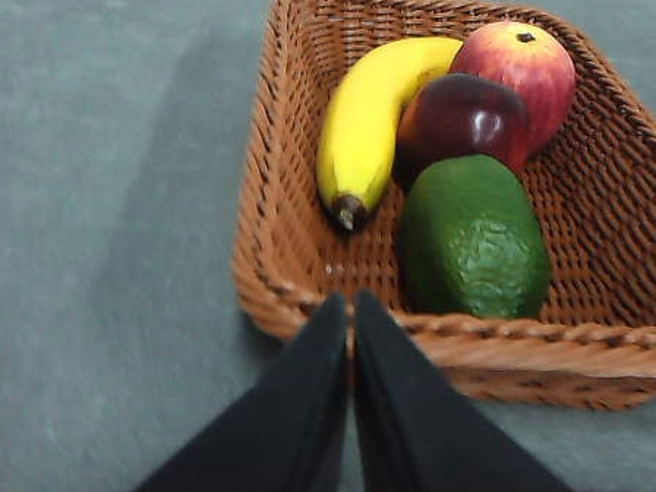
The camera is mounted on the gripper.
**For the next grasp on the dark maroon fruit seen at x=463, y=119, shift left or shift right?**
right

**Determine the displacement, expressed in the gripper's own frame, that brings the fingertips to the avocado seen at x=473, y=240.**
4.4 cm to the right, 4.5 cm down, 11.1 cm forward

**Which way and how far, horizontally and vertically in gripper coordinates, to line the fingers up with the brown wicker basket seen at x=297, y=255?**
2.2 cm to the left, 5.9 cm down

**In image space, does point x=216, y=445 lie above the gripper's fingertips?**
no

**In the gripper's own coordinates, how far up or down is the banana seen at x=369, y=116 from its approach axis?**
2.7 cm down

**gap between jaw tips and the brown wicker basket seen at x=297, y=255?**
14.0 cm

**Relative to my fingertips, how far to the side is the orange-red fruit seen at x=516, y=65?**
8.4 cm to the right

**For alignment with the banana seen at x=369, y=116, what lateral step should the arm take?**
0.8 cm to the right

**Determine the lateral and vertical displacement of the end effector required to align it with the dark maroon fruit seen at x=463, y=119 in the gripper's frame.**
5.1 cm to the right, 2.3 cm down

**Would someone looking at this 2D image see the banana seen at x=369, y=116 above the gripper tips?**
yes

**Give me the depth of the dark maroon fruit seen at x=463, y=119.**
30.9 cm

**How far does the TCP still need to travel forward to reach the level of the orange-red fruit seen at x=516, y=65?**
23.2 cm

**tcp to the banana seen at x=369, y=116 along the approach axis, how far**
20.6 cm

